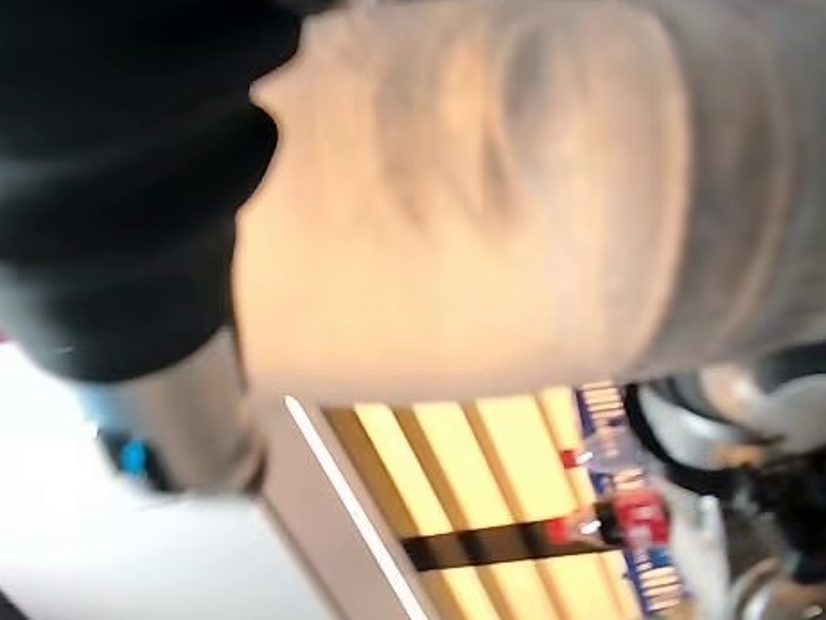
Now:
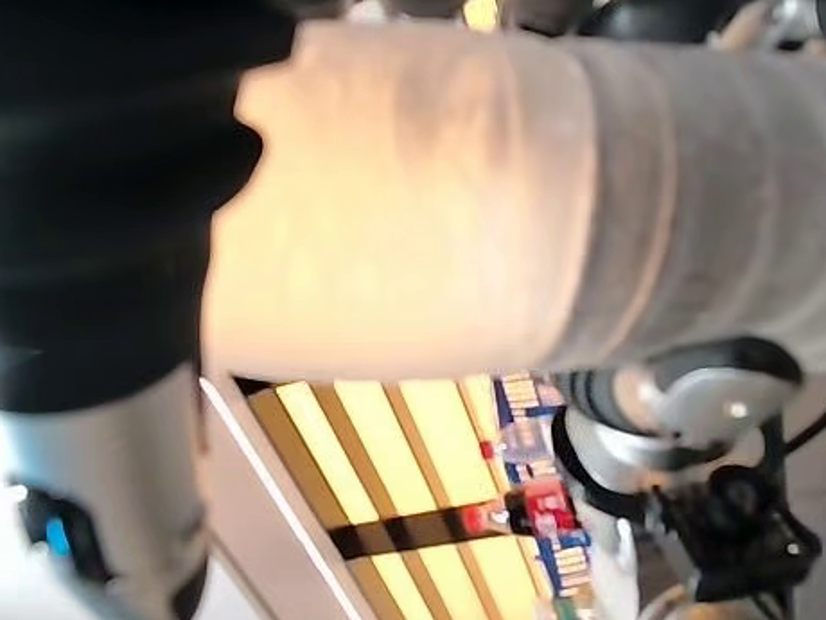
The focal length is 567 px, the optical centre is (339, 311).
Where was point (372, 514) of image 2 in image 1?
[446, 526]
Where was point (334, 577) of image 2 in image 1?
[406, 585]
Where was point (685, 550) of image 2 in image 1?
[782, 532]
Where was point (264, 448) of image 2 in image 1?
[338, 454]
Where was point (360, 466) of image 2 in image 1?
[432, 476]
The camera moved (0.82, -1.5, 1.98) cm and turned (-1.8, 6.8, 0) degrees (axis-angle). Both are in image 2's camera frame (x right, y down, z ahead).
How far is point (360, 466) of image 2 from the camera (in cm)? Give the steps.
In image 1: (432, 476)
Lens distortion: small
With the camera's turn undone = (432, 476) rotated by (1.8, -6.8, 0) degrees = (363, 455)
Parallax in y = 455 - 466 = -11 px
Pixels from centre = 455 - 311 = 144 px
Depth = (focal length * move down - pixels from centre * move ahead) / parallax = (567 * (-1.5) - 144 * 1.98) / (-11) = (-850.5 - 285.12) / (-11) = -1135.62 / (-11) = 103.2 cm
